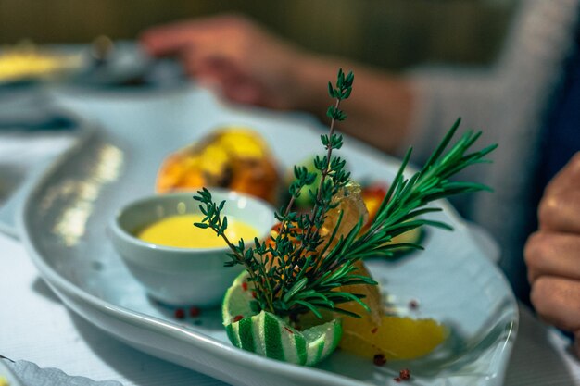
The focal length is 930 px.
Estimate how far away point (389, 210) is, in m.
0.366
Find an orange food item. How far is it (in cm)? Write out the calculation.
Pixel: (222, 165)
Edges: (159, 168), (275, 163)
Size in the image = √((275 - 159)² + (168 - 163)²) = 116 px
Physical size ≈ 6.8 cm
Distance from the camera = focal length · physical size / size in the image = 930 · 6.8 / 116 = 54.5 cm
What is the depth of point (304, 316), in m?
0.371
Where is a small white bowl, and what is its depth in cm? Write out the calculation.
Pixel: (184, 262)
Edges: (123, 258), (270, 229)
Size in the image = √((270 - 123)² + (258 - 229)²) = 150 px
Physical size ≈ 6.6 cm
Distance from the camera = focal length · physical size / size in the image = 930 · 6.6 / 150 = 40.9 cm
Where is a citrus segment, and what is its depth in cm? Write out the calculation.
Pixel: (392, 337)
Edges: (343, 337), (447, 335)
Size in the image = √((447 - 343)² + (337 - 335)²) = 104 px
Physical size ≈ 4.2 cm
Distance from the camera = focal length · physical size / size in the image = 930 · 4.2 / 104 = 37.6 cm
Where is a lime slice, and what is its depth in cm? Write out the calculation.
Pixel: (274, 330)
Edges: (221, 308), (330, 354)
Size in the image = √((330 - 221)² + (354 - 308)²) = 118 px
Physical size ≈ 4.4 cm
Distance from the camera = focal length · physical size / size in the image = 930 · 4.4 / 118 = 34.7 cm
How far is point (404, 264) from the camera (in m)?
0.462
